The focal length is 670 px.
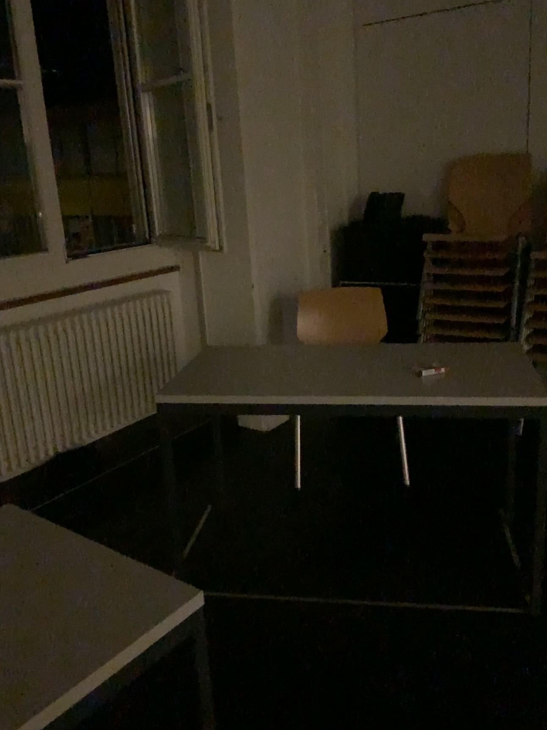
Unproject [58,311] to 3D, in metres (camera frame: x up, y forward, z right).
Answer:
(0.24, 2.99, -0.95)

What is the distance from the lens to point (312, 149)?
3.86 metres

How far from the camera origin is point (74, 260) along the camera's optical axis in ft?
10.6

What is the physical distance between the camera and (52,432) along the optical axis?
3036 millimetres

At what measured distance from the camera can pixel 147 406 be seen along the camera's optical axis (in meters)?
3.56

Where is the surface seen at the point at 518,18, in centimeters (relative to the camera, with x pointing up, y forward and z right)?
(176, 337, 125)

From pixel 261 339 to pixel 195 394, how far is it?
5.28 feet

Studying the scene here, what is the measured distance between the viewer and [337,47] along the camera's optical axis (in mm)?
3844

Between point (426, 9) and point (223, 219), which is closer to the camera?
point (223, 219)

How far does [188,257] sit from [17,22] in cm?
135

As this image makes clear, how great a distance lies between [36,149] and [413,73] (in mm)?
2121

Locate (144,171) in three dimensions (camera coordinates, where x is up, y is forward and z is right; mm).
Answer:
(1010, 3493, -675)

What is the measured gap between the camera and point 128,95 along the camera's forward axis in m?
3.37

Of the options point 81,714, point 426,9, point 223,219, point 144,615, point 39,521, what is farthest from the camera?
point 426,9

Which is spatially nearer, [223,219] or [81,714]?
[81,714]

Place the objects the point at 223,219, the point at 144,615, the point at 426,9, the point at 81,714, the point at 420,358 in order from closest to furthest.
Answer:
the point at 81,714
the point at 144,615
the point at 420,358
the point at 223,219
the point at 426,9

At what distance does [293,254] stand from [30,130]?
151 centimetres

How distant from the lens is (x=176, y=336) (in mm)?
3687

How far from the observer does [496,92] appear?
11.6ft

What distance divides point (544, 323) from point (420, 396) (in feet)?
4.90

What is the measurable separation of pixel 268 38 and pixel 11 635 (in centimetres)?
313

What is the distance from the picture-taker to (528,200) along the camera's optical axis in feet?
11.7
